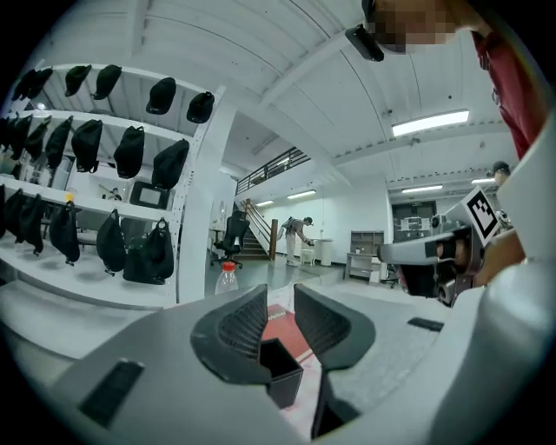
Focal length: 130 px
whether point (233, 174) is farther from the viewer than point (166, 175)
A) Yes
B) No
A
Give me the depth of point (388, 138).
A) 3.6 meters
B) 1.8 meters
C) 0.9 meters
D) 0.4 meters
B
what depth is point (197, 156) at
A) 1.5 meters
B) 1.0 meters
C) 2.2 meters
B
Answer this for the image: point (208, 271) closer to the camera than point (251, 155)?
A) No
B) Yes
B
